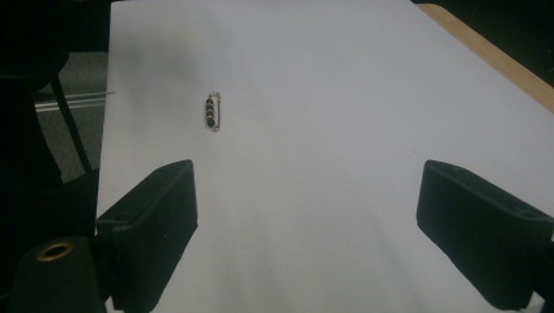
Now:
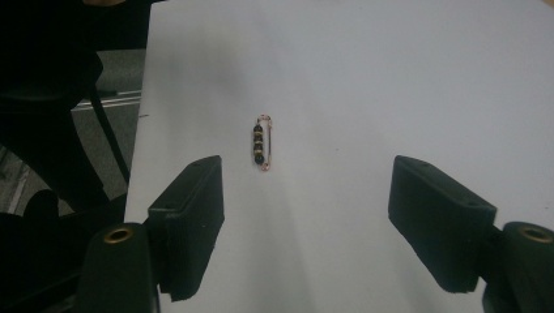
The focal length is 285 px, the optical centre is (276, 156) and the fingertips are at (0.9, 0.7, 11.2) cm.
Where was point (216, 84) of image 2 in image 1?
[173, 70]
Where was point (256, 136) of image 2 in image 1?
[208, 106]
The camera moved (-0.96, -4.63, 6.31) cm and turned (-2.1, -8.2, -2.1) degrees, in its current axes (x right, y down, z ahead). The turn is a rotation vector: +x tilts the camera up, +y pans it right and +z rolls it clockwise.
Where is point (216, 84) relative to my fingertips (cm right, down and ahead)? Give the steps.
In image 1: (173, 70)
Lens distortion: small
Without the rotation = (173, 70) rotated by (2.1, 8.2, 2.1) degrees = (219, 59)
Disparity in y = 59 - 84 = -25 px
Pixels from centre = 59 - 156 = -97 px
Depth = (focal length * move down - pixels from centre * move ahead) / disparity = (285 * (-4.63) - (-97) * 6.31) / (-25) = (-1319.55 - (-612.07)) / (-25) = -707.48 / (-25) = 28.3 cm
Right of the camera = (x - centre x) * depth / focal length = (216 - 276) * 28.3 / 285 = -6.0 cm
Down from the camera = (y - centre y) * depth / focal length = (84 - 156) * 28.3 / 285 = -7.1 cm
From the fingertips = (right, down, depth) - fingertips = (-6.0, -7.1, 28.3) - (0.9, 0.7, 11.2) = (-6.9, -7.8, 17.1) cm
Between the fingers? no
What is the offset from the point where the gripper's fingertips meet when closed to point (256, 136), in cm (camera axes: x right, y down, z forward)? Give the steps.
In image 1: (208, 106)
Lens distortion: small
Without the rotation = (208, 106) rotated by (2.1, 8.2, 2.1) degrees = (252, 95)
Disparity in y = 95 - 136 = -41 px
Pixels from centre = 95 - 156 = -61 px
Depth = (focal length * move down - pixels from centre * move ahead) / disparity = (285 * (-4.63) - (-61) * 6.31) / (-41) = (-1319.55 - (-384.91)) / (-41) = -934.64 / (-41) = 22.8 cm
Right of the camera = (x - centre x) * depth / focal length = (256 - 276) * 22.8 / 285 = -1.6 cm
Down from the camera = (y - centre y) * depth / focal length = (136 - 156) * 22.8 / 285 = -1.6 cm
From the fingertips = (right, down, depth) - fingertips = (-1.6, -1.6, 22.8) - (0.9, 0.7, 11.2) = (-2.5, -2.3, 11.6) cm
Between the fingers? no
